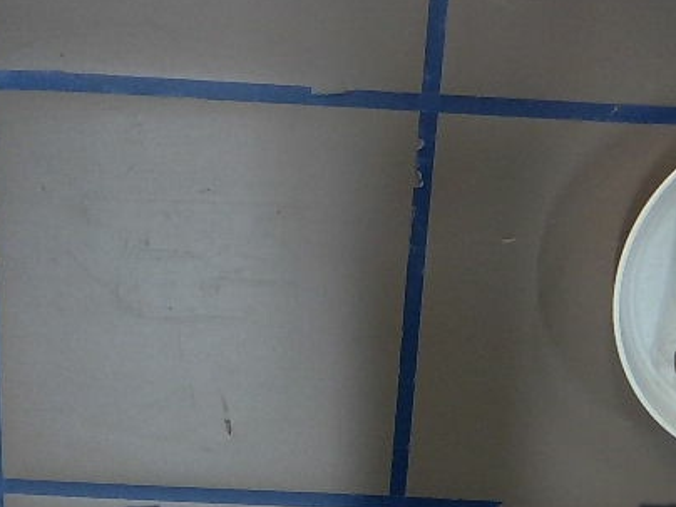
Question: what is distance of the point at (265, 291) to the camera
[inches] A rough figure will do. Number only.
Answer: 17

Question: what is distance of the point at (67, 347) to the camera
[inches] A rough figure will do. Number only.
Answer: 17

Question: what is distance of the point at (76, 166) to the camera
[inches] A rough figure will do. Number only.
Answer: 17

Question: what is distance of the point at (307, 97) to the camera
[inches] A rough figure will do. Number only.
Answer: 16

Question: what is distance of the point at (276, 143) to the camera
[inches] A rough figure will do. Number only.
Answer: 17

Question: what is distance of the point at (159, 5) to the camera
[inches] A rough figure will do. Number only.
Answer: 16

Question: Would the point at (268, 389) be more than 10 inches from the camera in this shot?
Answer: yes

